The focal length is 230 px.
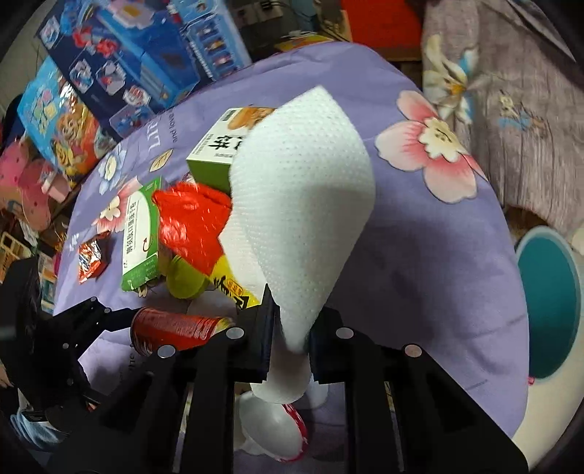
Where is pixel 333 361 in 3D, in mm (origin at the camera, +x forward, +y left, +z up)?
(66, -15, -43)

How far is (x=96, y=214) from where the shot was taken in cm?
38.6

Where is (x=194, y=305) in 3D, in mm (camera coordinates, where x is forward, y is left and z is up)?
(207, 96, -72)

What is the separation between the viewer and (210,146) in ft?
0.622

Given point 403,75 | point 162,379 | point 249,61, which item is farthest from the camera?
point 249,61

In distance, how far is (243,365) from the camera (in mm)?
63

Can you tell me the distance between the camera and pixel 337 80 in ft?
0.951

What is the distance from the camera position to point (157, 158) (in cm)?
31.7

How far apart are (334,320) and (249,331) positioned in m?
0.035

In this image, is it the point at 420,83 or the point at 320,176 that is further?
the point at 420,83

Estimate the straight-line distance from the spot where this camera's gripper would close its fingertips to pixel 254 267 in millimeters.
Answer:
27

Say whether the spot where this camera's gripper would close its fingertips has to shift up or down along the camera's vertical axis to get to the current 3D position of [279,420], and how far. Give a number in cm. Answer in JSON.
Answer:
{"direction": "down", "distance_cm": 10.1}

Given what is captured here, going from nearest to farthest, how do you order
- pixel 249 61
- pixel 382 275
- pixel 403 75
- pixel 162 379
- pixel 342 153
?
pixel 162 379, pixel 342 153, pixel 382 275, pixel 403 75, pixel 249 61

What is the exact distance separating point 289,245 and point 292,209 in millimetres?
12

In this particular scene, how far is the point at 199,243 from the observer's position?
18.2 cm

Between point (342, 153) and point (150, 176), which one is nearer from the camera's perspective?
point (342, 153)

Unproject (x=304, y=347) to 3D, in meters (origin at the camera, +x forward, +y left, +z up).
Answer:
(0.089, -0.007, -0.049)

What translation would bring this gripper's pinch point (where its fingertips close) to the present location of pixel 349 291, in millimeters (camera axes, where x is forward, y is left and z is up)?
(44, -48, -9)

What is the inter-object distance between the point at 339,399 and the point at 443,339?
0.092m

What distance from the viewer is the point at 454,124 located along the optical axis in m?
0.355

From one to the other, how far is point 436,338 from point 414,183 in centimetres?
14.6

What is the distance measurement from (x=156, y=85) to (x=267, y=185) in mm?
490

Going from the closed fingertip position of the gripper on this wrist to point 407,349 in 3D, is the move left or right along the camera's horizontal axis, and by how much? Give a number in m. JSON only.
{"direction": "right", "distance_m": 0.041}

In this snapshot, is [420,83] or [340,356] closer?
[340,356]

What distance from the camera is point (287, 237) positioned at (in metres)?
0.077

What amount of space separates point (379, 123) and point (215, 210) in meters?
0.212

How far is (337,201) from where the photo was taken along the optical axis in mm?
78
